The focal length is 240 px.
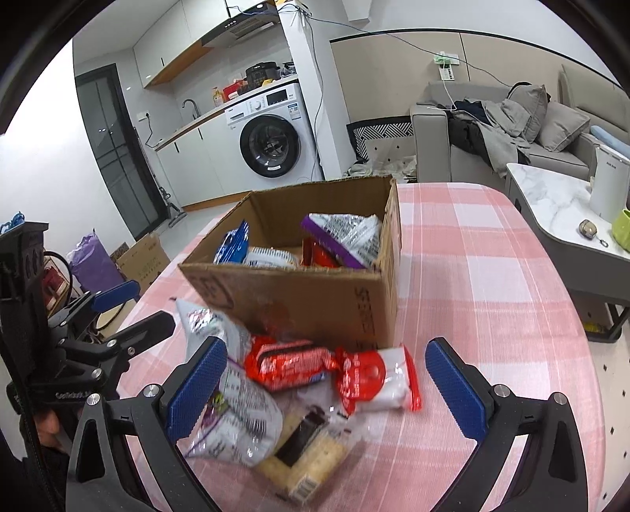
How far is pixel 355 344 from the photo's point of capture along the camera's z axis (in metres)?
0.224

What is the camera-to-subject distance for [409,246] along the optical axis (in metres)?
0.369

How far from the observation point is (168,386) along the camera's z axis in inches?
2.54

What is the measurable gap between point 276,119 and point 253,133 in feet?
1.053

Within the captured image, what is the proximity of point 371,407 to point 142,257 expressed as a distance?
188.0cm

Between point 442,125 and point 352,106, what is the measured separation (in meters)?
1.413

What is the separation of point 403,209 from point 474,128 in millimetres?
1351

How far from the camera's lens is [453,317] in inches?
9.89

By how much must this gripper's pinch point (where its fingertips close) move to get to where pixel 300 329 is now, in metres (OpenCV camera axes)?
(-0.026, 0.021, 0.110)

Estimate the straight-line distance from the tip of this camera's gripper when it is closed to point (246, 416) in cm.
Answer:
9.1

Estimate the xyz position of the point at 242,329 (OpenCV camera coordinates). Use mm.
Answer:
(-85, 58, 234)

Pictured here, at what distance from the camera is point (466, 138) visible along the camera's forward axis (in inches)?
46.98

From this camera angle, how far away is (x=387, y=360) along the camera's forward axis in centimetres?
20.6

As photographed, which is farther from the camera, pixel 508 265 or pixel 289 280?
pixel 508 265

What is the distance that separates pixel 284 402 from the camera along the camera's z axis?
0.688ft

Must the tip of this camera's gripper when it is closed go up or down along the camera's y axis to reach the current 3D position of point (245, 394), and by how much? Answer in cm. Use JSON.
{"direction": "down", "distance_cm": 5.2}

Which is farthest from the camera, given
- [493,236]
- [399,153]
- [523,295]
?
[399,153]

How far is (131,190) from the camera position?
2303 millimetres

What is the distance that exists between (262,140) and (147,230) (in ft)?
6.733

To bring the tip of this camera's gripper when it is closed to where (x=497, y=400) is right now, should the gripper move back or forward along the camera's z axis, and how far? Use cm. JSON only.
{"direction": "back", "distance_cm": 7.4}

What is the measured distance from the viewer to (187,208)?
122.10 inches

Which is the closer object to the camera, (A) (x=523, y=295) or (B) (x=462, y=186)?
(A) (x=523, y=295)

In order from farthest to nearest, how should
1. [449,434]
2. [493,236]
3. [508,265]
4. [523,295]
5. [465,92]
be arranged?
1. [465,92]
2. [493,236]
3. [508,265]
4. [523,295]
5. [449,434]

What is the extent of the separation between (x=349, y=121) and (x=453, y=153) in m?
1.425

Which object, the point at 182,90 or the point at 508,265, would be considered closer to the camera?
the point at 508,265

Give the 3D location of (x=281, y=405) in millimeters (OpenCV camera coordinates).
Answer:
(-43, 129, 207)

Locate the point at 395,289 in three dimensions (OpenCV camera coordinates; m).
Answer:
(0.069, 0.017, 0.233)
